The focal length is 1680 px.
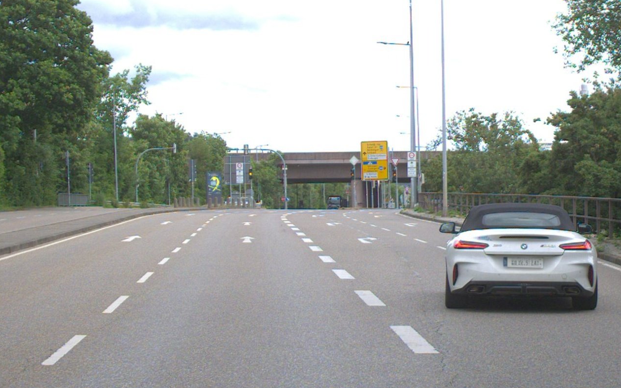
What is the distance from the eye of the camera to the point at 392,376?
530 inches

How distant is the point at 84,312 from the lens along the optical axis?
19594mm

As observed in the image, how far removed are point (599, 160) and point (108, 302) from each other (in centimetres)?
3345

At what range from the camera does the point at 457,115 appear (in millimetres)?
73675

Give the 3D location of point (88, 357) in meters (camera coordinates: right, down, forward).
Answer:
(-1.94, 1.42, 14.69)

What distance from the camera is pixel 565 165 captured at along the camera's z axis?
54.7 metres

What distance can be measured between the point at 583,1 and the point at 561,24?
0.85 metres

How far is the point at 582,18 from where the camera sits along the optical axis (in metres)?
39.9

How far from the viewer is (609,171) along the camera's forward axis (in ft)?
172

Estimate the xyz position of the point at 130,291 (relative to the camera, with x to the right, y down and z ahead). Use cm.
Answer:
(-252, 136, 2346)

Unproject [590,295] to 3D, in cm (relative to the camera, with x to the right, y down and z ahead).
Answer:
(326, 118, 1940)

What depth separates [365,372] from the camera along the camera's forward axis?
13.6 meters

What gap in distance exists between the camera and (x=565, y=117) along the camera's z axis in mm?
54283

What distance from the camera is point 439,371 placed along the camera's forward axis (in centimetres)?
1383
